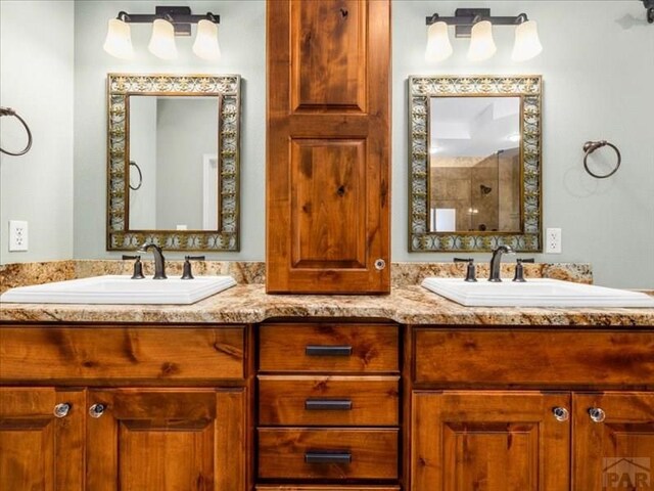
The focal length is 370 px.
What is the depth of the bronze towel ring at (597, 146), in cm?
161.3
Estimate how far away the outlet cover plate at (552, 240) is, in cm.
164.1
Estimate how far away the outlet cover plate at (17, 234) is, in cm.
141.5
